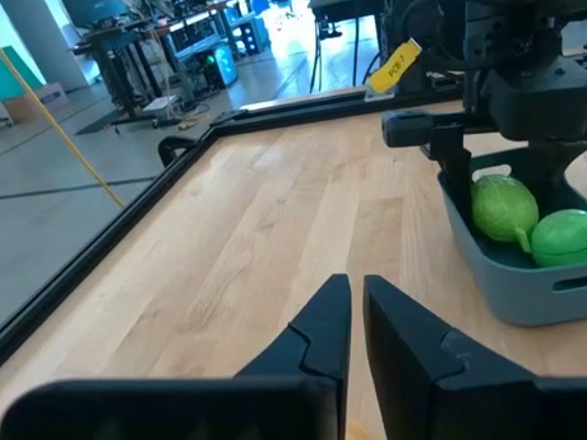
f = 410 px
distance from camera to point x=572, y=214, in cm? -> That's 27.0 cm.
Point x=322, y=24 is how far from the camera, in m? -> It's roughly 1.228 m from the lens.
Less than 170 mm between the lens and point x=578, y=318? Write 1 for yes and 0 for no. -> 0
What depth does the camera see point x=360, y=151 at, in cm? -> 59.3 cm, roughly.
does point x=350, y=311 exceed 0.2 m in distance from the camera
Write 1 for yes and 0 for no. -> 0
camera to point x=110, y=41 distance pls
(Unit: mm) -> The depth is 3863 mm.
